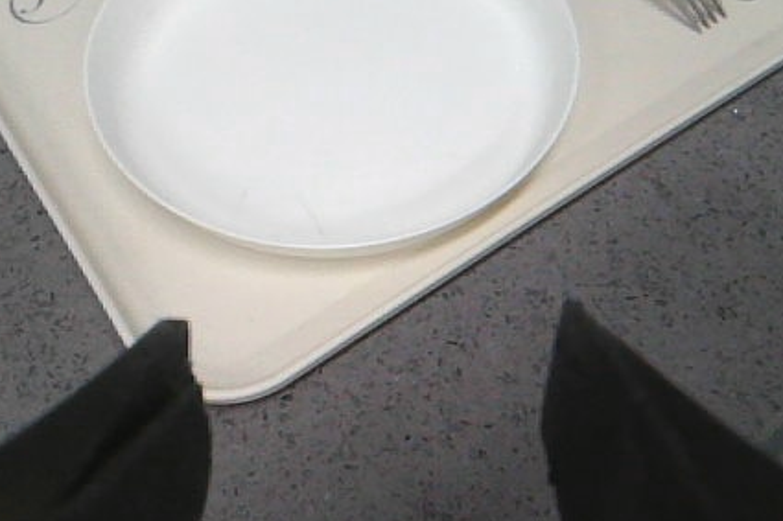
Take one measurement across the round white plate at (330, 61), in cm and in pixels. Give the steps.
Real size ~ 18.1 cm
Edge pixels: (85, 70), (577, 70)
Apparent size = 577 - 85 = 492 px
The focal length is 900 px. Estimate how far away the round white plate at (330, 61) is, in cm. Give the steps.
Distance from the camera = focal length * real size / apparent size = 900 * 18.1 / 492 = 33.1 cm
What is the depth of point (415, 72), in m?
0.352
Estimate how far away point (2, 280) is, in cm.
30.5
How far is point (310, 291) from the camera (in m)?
0.299
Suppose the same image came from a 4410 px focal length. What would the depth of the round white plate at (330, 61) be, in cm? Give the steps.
Distance from the camera = focal length * real size / apparent size = 4410 * 18.1 / 492 = 162.2 cm
